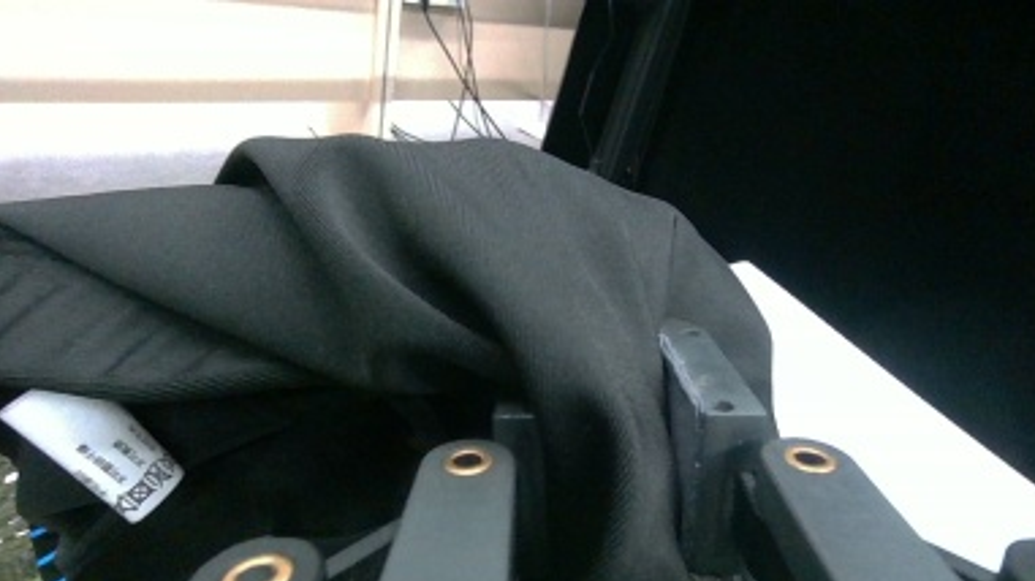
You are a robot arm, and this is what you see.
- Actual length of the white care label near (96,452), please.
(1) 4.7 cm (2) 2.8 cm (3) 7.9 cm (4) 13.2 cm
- 2
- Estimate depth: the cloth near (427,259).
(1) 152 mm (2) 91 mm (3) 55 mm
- 2
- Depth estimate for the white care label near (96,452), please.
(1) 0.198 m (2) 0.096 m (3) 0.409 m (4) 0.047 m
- 2
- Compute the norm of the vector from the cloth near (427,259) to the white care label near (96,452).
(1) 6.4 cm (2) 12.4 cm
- 1
